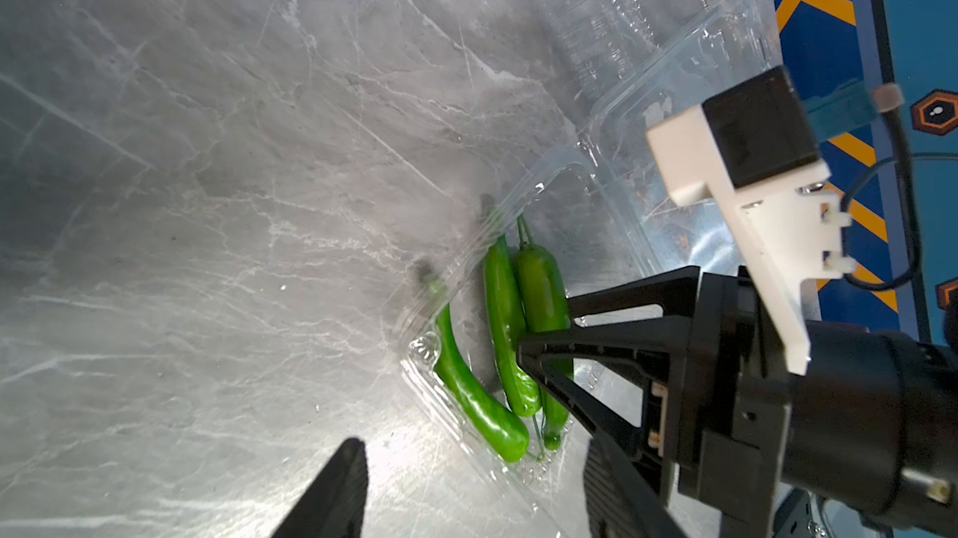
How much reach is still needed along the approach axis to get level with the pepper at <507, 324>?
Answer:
Roughly 114 mm.
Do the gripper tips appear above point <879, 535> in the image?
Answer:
Yep.
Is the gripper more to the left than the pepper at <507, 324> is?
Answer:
yep
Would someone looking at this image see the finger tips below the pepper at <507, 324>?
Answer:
Yep.
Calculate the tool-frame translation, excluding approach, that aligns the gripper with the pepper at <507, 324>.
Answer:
14 mm to the right, then 59 mm down.
